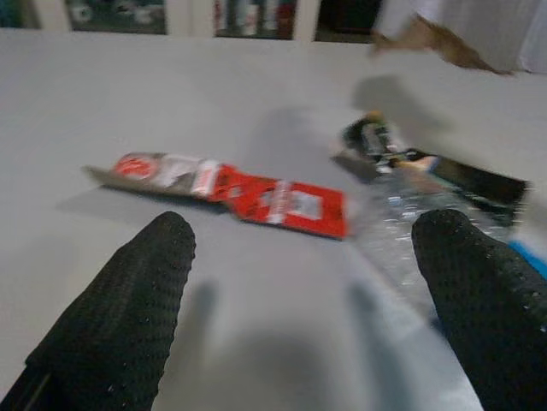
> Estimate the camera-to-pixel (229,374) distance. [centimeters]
14.7
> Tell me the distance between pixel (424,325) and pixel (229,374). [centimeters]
9.9
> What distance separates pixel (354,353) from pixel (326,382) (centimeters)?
2.0
